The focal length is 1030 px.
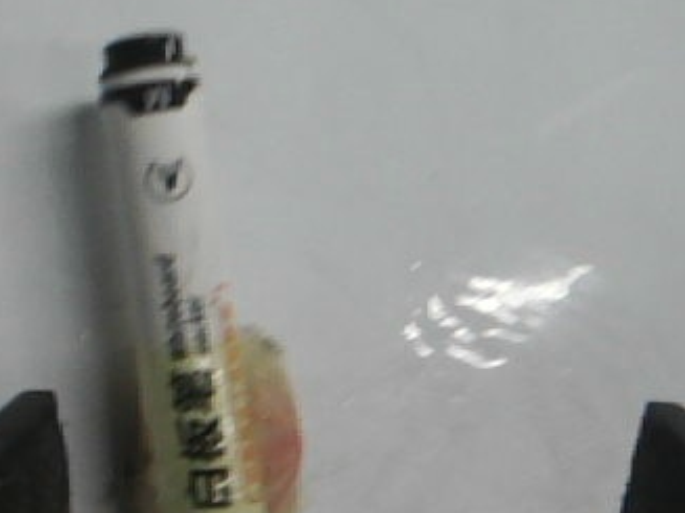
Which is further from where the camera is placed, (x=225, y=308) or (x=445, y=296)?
(x=445, y=296)

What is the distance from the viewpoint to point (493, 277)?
208mm

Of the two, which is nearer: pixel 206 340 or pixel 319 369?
pixel 206 340

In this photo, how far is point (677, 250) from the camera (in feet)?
0.746

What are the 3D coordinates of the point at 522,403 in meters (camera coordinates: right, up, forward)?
(0.036, -0.029, 0.211)

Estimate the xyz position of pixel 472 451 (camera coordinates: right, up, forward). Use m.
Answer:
(0.025, -0.038, 0.206)

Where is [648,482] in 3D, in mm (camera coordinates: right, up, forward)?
(32, -23, 110)

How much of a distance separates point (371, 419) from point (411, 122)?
57mm

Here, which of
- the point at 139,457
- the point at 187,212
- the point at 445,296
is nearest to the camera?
the point at 187,212

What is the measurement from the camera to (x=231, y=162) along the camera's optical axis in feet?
0.605

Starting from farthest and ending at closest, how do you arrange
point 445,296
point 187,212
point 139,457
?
point 445,296 > point 139,457 > point 187,212

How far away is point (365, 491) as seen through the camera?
19.6 cm

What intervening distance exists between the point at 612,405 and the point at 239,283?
0.087m

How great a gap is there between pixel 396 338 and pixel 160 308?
0.056 m

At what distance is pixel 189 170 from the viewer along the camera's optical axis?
0.521ft

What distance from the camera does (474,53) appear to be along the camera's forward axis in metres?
0.205

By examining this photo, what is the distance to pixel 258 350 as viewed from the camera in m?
0.179

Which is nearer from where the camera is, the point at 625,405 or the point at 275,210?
the point at 275,210

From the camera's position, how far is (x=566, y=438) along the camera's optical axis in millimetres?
216

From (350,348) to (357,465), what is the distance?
0.071 feet

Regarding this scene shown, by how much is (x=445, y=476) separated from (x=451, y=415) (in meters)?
0.012

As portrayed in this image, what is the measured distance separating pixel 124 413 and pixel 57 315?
2.1 centimetres

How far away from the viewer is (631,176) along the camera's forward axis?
0.222 meters
